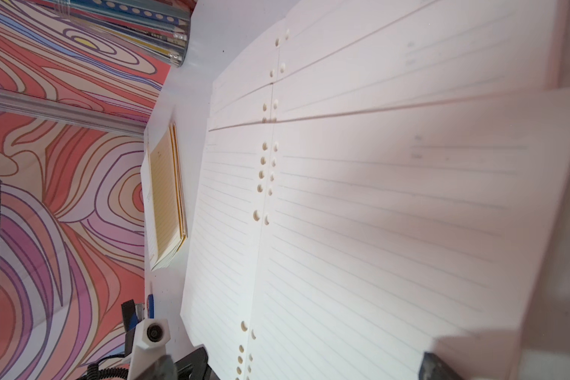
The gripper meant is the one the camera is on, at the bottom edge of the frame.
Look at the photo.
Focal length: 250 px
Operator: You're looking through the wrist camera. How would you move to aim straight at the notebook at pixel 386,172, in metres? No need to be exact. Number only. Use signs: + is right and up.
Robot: [+0.04, +0.06]
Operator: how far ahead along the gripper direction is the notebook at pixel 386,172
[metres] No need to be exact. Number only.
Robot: 0.05
